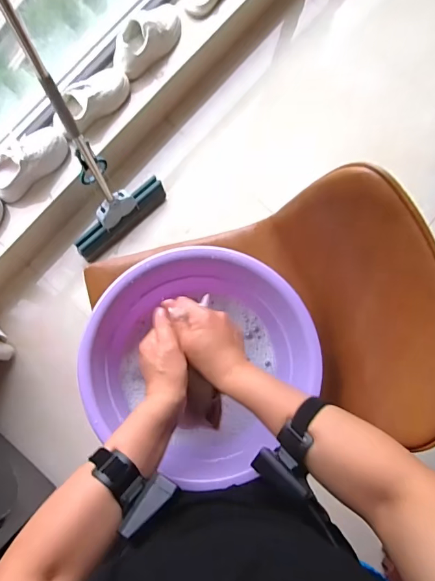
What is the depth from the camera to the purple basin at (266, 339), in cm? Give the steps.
Opposite edges: (77, 368), (322, 368)
True span across the line of sight ~ 36.3 cm
Span in pixels = 322 - 77 = 245 px
Focal length ~ 400 px
Depth = focal length * true span / span in pixels = 400 * 36.3 / 245 = 59.3 cm
